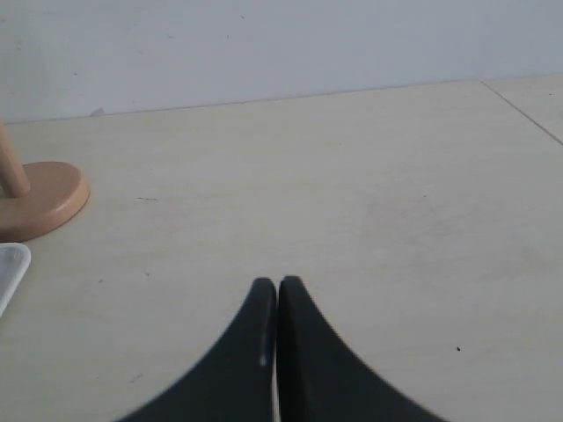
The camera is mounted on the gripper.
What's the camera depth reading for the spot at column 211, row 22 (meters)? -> 0.589 m
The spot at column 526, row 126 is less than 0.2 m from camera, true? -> no
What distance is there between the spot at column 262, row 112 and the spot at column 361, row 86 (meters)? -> 0.159 m
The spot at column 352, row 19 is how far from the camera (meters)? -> 0.599 m
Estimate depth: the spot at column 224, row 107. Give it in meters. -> 0.657 m
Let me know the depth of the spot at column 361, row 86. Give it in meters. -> 0.661 m
